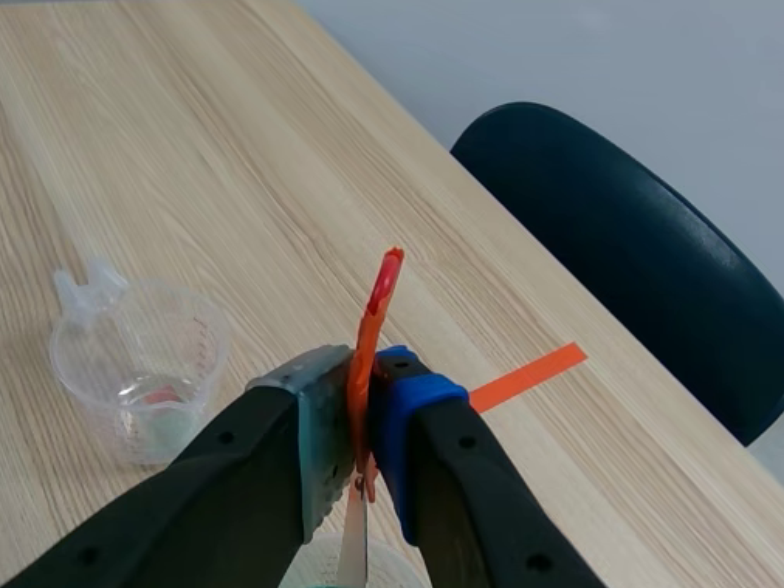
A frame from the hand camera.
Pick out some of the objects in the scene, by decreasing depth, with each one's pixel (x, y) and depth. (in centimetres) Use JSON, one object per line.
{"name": "orange paper strip", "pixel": [512, 384], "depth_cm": 49.6}
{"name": "clear plastic measuring cup", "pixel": [143, 359], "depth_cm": 42.8}

